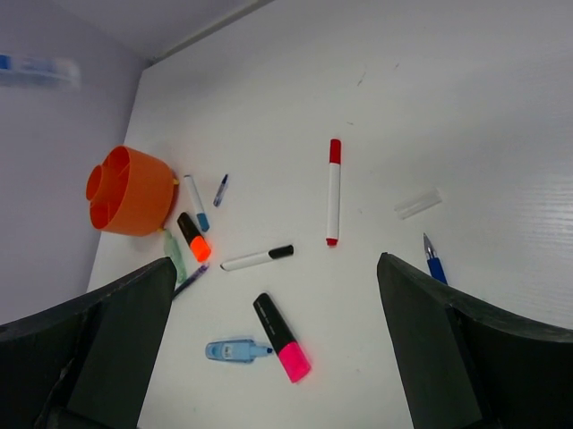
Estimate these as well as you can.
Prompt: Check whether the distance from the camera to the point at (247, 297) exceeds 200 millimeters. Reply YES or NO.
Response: YES

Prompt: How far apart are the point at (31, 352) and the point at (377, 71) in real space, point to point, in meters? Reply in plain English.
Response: The distance of the point at (31, 352) from the point at (377, 71) is about 0.406 meters.

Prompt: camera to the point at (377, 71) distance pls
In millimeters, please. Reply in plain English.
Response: From where the picture was taken, the point at (377, 71) is about 394 millimeters away.

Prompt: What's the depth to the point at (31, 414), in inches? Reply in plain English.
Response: The point at (31, 414) appears at a camera distance of 2.7 inches.

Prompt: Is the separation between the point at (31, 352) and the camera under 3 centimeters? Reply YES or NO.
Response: NO

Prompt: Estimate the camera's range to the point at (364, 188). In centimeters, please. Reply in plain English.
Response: Measured from the camera, the point at (364, 188) is 37.1 centimeters away.

